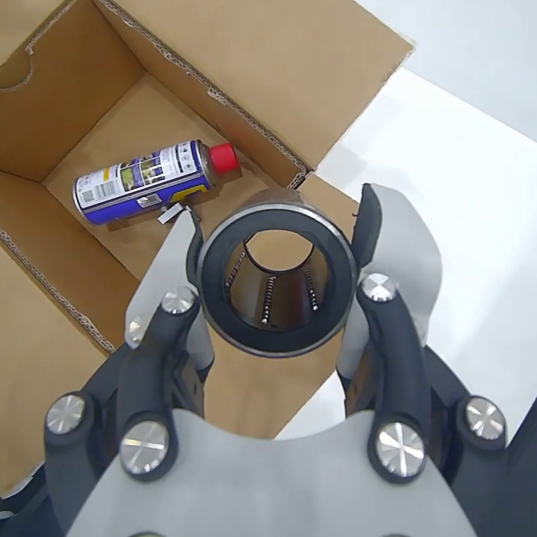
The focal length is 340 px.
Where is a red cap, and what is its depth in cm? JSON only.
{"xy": [224, 160], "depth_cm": 40.4}
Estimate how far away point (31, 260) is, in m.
0.296
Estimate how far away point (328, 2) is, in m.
0.258
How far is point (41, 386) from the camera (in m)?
0.259
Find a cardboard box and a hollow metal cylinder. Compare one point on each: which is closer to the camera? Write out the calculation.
Cardboard box: pixel (31, 77), depth ≈ 34.4 cm
Hollow metal cylinder: pixel (253, 292), depth ≈ 11.9 cm
Depths: 11.9 < 34.4
Answer: hollow metal cylinder
